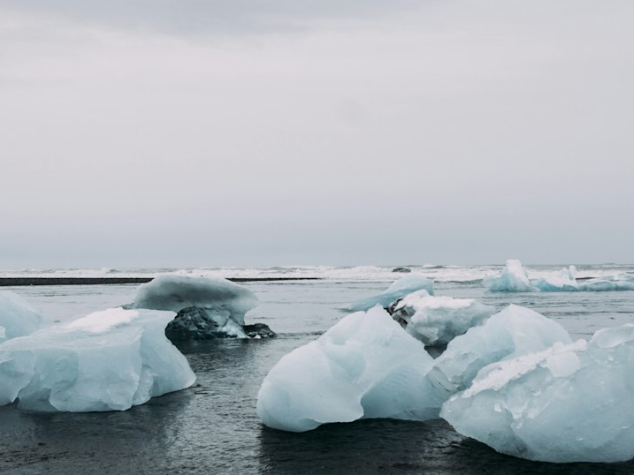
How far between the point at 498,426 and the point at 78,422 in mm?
2861

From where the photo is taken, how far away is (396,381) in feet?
15.0

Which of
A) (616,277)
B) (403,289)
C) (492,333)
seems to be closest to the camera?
(492,333)

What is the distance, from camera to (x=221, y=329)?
9.96m

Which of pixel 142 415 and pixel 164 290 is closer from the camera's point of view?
pixel 142 415

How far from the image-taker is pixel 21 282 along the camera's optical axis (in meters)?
36.1

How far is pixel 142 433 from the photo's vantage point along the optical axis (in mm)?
4505

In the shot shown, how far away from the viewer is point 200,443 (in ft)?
13.7

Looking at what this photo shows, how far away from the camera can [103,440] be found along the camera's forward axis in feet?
14.2

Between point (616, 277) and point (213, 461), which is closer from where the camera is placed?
point (213, 461)

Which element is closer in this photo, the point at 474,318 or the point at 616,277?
the point at 474,318

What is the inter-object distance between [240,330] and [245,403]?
4.64 meters

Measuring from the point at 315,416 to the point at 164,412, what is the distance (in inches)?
55.5

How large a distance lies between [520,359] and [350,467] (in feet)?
4.12

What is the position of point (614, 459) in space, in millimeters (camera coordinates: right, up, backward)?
(1499, -1124, -3407)

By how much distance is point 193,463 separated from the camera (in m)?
3.70

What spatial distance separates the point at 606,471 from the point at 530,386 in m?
0.60

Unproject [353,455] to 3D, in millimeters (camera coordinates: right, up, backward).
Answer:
(199, -1183, -3763)

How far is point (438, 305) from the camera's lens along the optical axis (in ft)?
29.2

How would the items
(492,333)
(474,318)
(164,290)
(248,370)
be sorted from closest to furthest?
(492,333)
(248,370)
(474,318)
(164,290)

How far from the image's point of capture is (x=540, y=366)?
146 inches

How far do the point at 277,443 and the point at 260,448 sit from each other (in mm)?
150

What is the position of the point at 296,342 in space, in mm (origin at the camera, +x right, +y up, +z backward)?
(-244, -1367, -9136)
